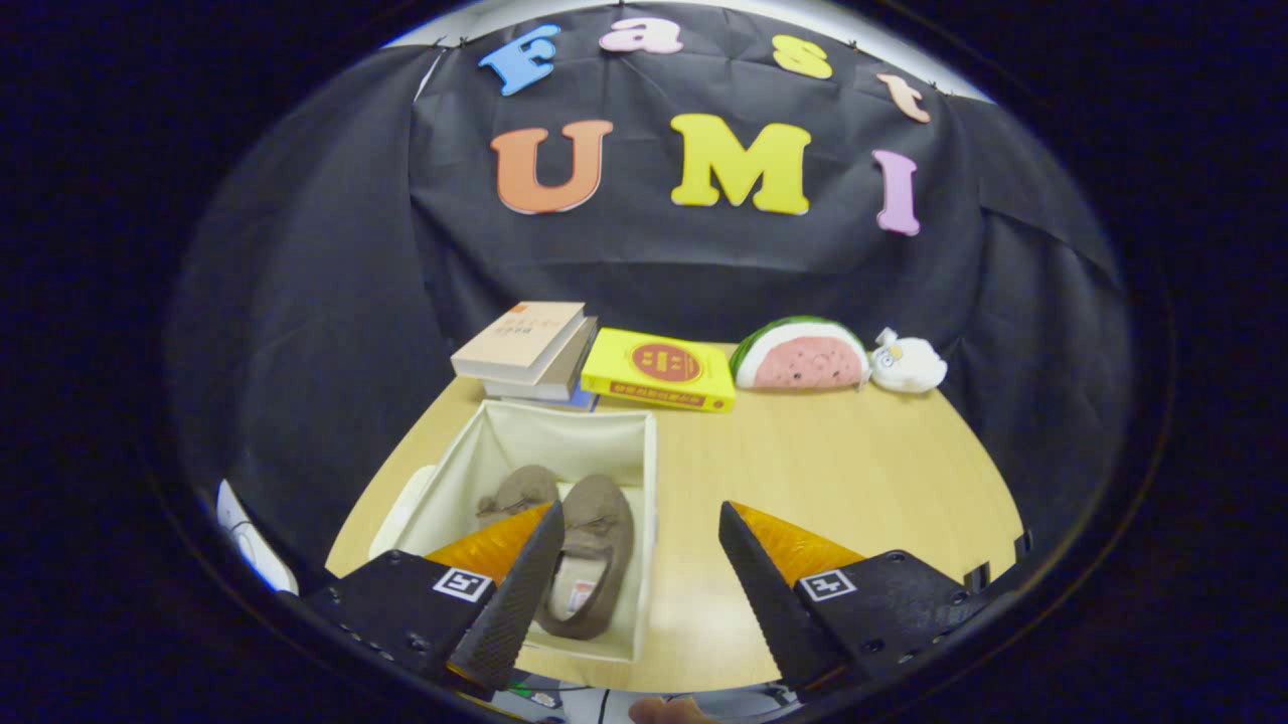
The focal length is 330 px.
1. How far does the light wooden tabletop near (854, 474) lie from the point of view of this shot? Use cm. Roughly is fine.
40 centimetres.
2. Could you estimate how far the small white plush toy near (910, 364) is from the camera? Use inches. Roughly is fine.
Its depth is about 21 inches.
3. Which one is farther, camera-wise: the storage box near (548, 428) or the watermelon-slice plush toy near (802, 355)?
the watermelon-slice plush toy
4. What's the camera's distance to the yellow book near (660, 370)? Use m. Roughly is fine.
0.56 metres or so.
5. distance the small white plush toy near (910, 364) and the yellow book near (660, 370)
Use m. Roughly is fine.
I'd say 0.54 metres.
